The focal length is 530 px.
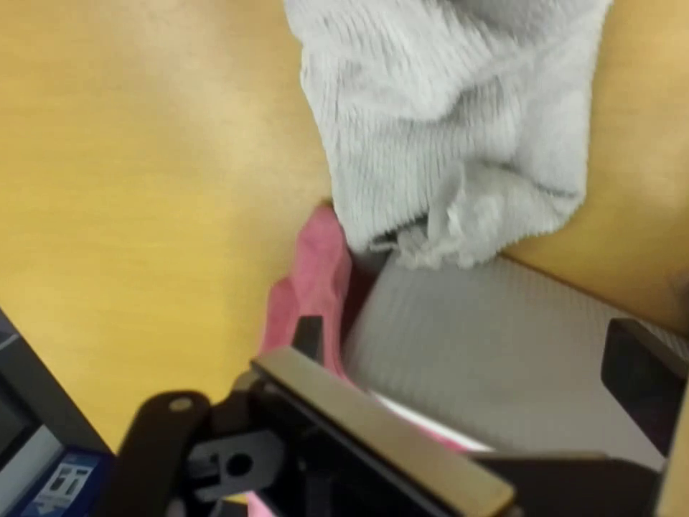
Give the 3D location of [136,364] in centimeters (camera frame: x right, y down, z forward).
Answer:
(-24.6, 12.6, 63.7)

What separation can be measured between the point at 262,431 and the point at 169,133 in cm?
34.2

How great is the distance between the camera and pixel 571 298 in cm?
34.7

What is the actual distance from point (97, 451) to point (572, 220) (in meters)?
4.085

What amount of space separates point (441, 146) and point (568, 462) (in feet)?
0.776

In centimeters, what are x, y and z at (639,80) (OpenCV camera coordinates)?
(15.6, -9.4, 27.3)

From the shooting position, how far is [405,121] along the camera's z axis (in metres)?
0.299

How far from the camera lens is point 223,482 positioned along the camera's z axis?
0.110 meters

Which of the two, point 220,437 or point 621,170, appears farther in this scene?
point 621,170

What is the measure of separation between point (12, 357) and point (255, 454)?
146.02 inches

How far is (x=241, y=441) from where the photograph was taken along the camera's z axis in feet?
0.357

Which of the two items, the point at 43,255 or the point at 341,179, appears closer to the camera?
the point at 341,179

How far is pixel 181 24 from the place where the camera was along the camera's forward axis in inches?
13.53

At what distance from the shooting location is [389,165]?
31.6 cm

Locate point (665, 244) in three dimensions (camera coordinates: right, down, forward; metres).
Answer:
(0.201, -0.009, 0.321)

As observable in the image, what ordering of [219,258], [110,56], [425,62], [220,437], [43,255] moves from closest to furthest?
[220,437]
[425,62]
[110,56]
[219,258]
[43,255]

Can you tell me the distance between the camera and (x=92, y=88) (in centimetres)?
40.1

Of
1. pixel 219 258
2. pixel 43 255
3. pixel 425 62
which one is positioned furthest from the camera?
pixel 43 255

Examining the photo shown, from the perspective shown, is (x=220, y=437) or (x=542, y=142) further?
(x=542, y=142)

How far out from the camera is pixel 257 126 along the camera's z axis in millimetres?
373

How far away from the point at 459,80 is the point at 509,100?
0.162ft

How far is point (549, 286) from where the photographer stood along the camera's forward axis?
1.150 feet

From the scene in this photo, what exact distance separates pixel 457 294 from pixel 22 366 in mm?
3596
